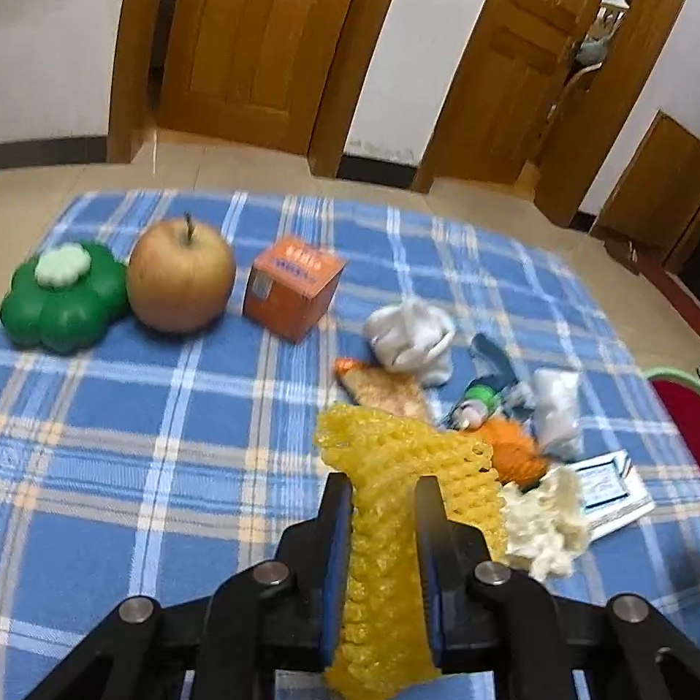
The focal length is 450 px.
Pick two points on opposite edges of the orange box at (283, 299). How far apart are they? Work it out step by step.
True span ≈ 6.0 cm
Endpoints: (269, 329), (310, 245)
Span in the image = sqrt((310 - 269)^2 + (329 - 245)^2) = 93 px
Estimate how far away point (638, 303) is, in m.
1.951
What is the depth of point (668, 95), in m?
1.710
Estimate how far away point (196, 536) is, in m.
0.180
